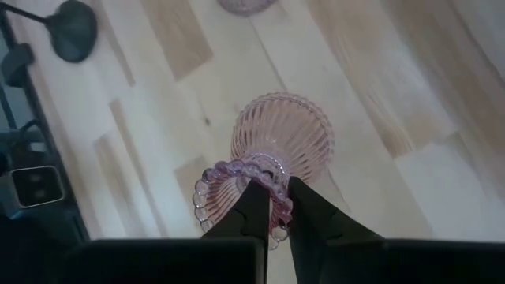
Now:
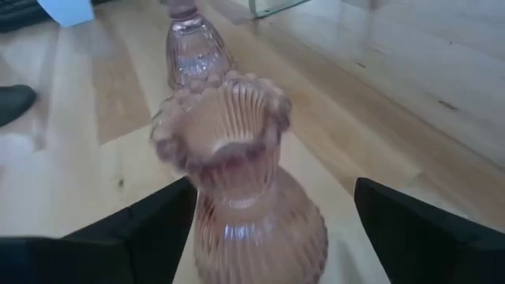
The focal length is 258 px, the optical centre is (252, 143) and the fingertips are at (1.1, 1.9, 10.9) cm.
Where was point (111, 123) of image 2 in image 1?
[177, 52]
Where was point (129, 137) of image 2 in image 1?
[199, 74]
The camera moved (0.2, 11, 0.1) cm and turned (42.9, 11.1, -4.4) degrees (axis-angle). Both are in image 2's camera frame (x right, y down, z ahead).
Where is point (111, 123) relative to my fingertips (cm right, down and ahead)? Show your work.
In image 1: (177, 52)
Lens distortion: small
Corrected for the turn = (177, 52) rotated by (-42.9, -11.1, 4.4) degrees = (115, 248)
Shift in y = 248 - 123 = 125 px
Pixels from centre = 248 - 143 = 105 px
Depth = (focal length × move down - pixels from centre × move ahead) / shift = (258 × 11 - 105 × 0.1) / 125 = (2838 - 10.5) / 125 = 2827.5 / 125 = 22.6 cm
Right of the camera = (x - centre x) × depth / focal length = (111 - 252) × 22.6 / 258 = -12.4 cm
Down from the camera = (y - centre y) × depth / focal length = (123 - 143) × 22.6 / 258 = -1.8 cm
From the fingertips = (right, down, depth) - fingertips = (-12.4, -1.8, 22.6) - (1.1, 1.9, 10.9) = (-13.5, -3.7, 11.7) cm
Between the fingers? no
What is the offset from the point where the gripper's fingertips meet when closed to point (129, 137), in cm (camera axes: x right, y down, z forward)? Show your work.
In image 1: (199, 74)
Lens distortion: small
Corrected for the turn = (199, 74) rotated by (-42.9, -11.1, 4.4) degrees = (132, 275)
Shift in y = 275 - 137 = 138 px
Pixels from centre = 275 - 143 = 132 px
Depth = (focal length × move down - pixels from centre × move ahead) / shift = (258 × 11 - 132 × 0.1) / 138 = (2838 - 13.2) / 138 = 2824.8 / 138 = 20.5 cm
Right of the camera = (x - centre x) × depth / focal length = (129 - 252) × 20.5 / 258 = -9.8 cm
Down from the camera = (y - centre y) × depth / focal length = (137 - 143) × 20.5 / 258 = -0.5 cm
From the fingertips = (right, down, depth) - fingertips = (-9.8, -0.5, 20.5) - (1.1, 1.9, 10.9) = (-10.9, -2.4, 9.6) cm
Between the fingers? no
